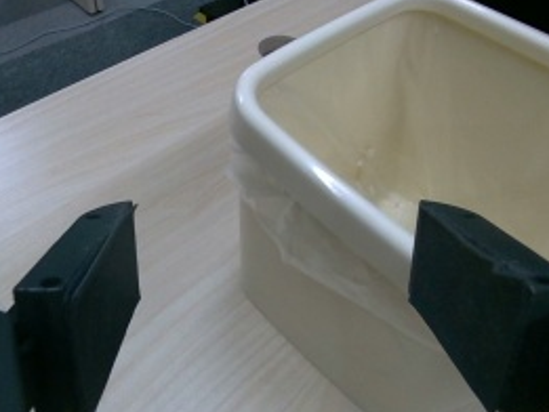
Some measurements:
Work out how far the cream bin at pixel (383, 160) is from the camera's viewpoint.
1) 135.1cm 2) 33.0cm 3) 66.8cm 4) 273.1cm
2)

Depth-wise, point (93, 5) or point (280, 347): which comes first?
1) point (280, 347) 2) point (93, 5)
1)

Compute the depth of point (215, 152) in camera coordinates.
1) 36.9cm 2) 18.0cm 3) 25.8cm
1)

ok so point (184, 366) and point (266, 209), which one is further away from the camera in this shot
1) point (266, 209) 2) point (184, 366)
2)

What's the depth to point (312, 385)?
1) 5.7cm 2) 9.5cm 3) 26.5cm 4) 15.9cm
3)

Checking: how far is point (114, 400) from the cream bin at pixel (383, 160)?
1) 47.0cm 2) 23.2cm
2)

